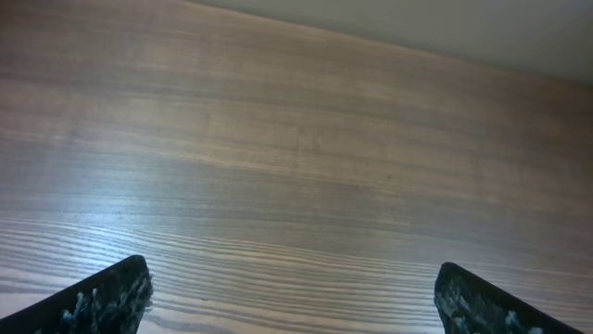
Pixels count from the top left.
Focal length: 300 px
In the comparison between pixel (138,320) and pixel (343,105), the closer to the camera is pixel (138,320).
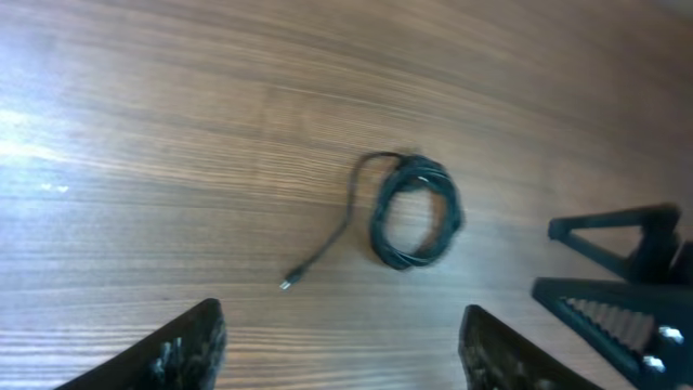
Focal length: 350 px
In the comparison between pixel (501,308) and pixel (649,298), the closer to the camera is pixel (649,298).
